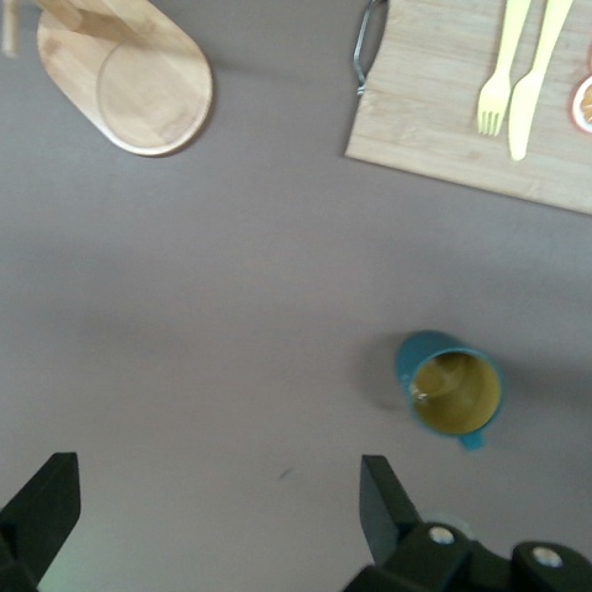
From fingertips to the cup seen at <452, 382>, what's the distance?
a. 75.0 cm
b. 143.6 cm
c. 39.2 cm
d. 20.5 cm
c.
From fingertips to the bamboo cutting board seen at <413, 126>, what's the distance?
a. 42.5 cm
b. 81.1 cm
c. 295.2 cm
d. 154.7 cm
a.
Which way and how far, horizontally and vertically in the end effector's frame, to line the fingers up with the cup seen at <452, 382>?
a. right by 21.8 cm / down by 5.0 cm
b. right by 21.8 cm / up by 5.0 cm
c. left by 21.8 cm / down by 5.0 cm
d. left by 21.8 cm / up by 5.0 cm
a.
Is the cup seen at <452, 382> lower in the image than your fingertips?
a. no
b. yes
a.
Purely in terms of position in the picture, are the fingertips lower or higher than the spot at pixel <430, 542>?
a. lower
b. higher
b.
